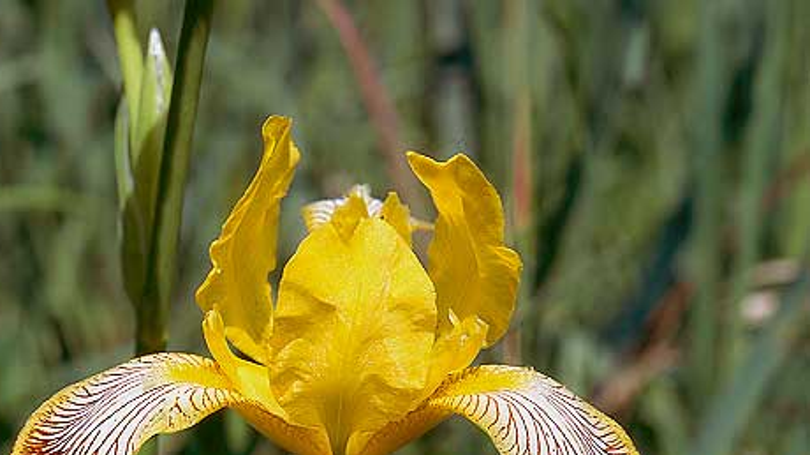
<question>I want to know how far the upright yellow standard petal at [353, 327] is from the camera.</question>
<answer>225 mm</answer>
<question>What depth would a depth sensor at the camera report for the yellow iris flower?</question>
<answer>224 mm</answer>
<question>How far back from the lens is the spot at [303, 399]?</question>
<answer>225 mm</answer>
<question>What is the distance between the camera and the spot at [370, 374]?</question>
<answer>224 mm</answer>
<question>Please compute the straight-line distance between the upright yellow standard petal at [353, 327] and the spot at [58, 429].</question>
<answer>36 mm</answer>
